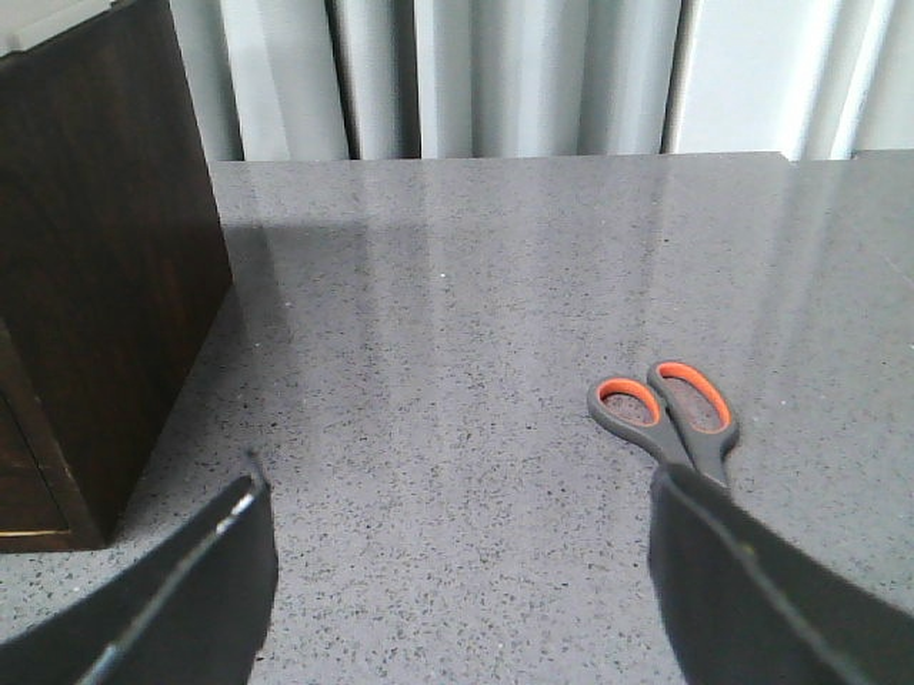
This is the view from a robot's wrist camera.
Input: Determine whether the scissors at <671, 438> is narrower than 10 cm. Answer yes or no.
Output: yes
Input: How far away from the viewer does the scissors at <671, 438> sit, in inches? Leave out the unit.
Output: 14.8
